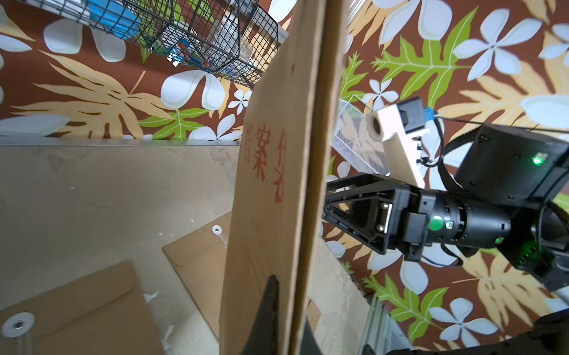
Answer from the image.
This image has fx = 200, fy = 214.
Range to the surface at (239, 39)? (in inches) 17.2 inches
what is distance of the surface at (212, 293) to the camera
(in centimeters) 38.7 centimeters
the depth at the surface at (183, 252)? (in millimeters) 402 millimeters
